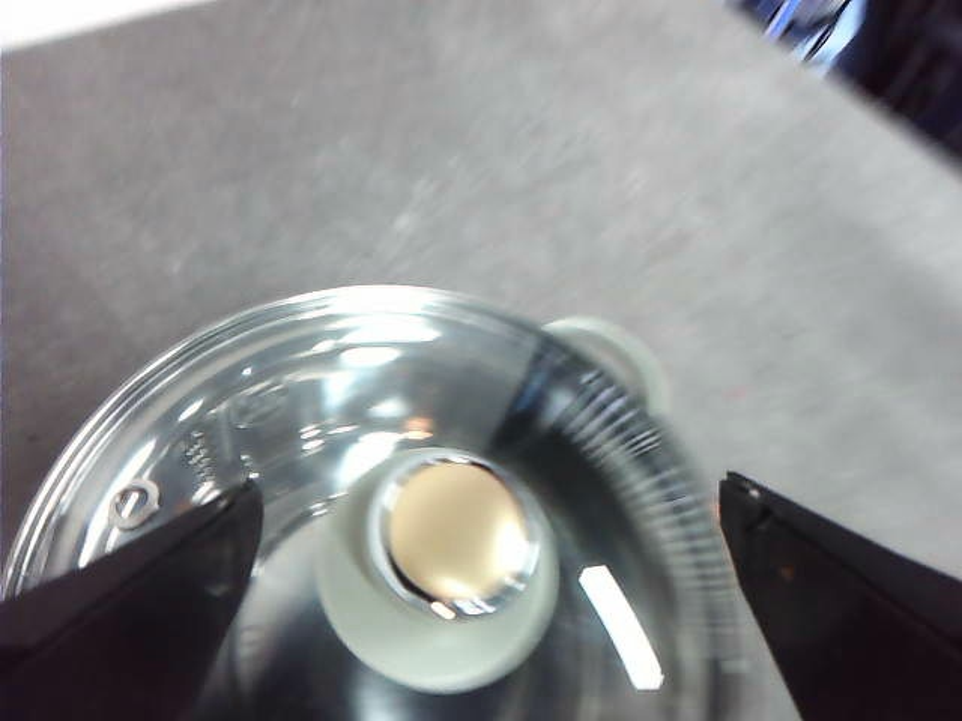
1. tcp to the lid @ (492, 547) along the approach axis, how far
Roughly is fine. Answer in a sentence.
To be level with the lid @ (492, 547), the gripper must still advance 4 cm.
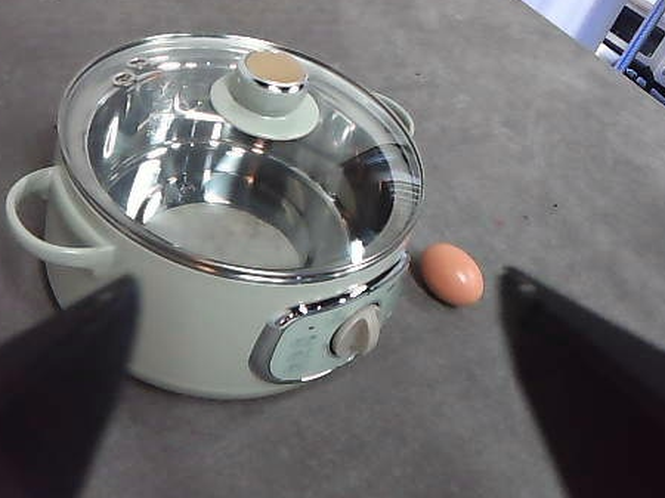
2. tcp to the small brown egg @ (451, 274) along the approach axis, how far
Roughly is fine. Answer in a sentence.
To be level with the small brown egg @ (451, 274), the gripper must still advance 38 cm.
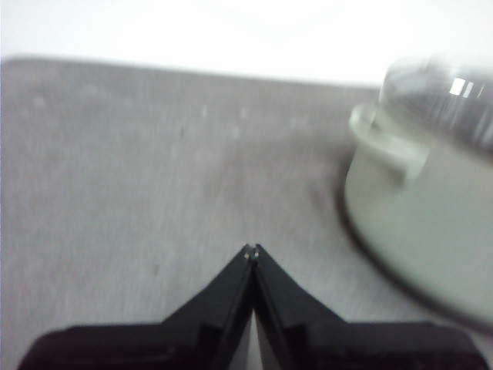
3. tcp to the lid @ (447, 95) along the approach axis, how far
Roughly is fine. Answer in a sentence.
To be level with the lid @ (447, 95), the gripper must still advance 26 cm.
